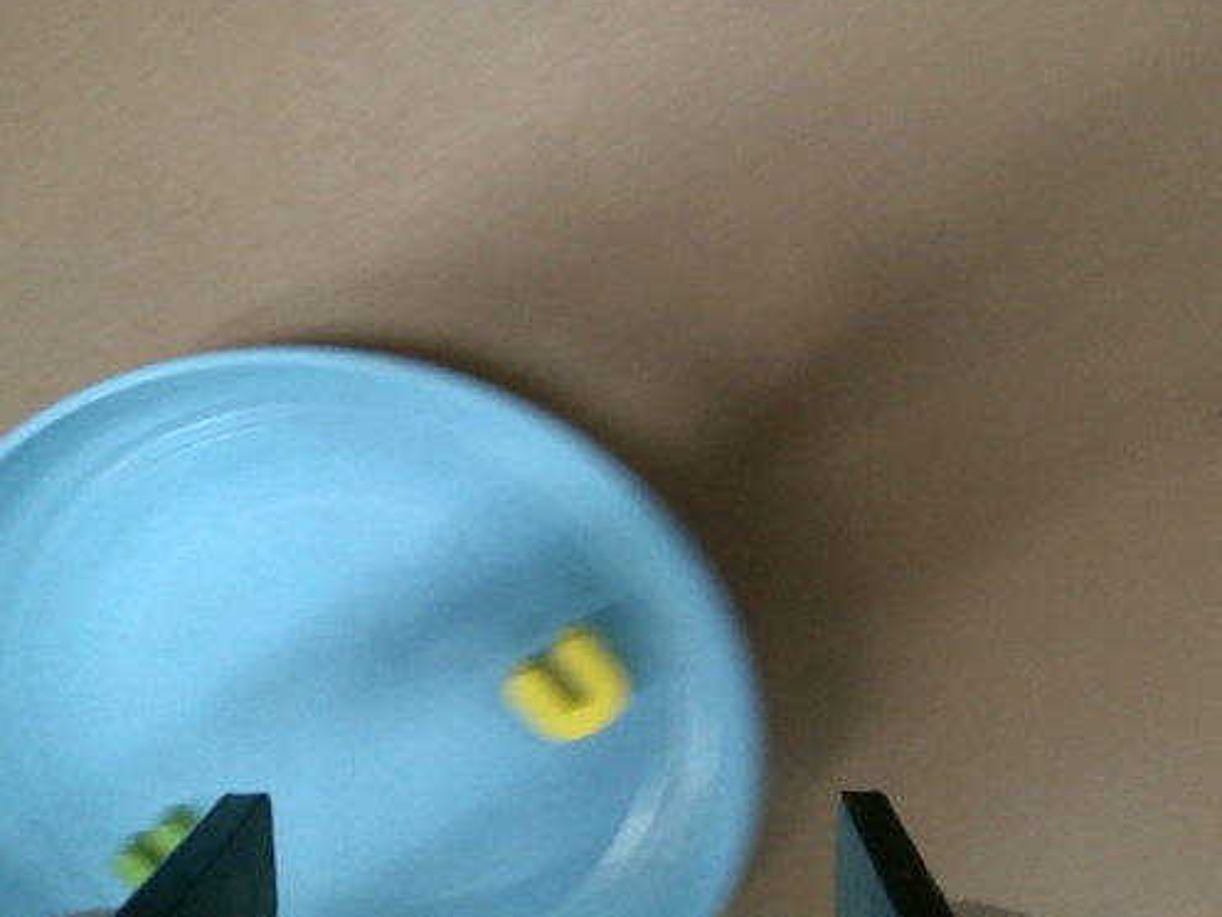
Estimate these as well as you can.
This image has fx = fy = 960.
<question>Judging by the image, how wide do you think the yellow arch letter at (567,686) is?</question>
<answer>2.8 cm</answer>
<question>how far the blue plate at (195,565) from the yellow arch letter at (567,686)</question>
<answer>The distance is about 9.3 cm.</answer>
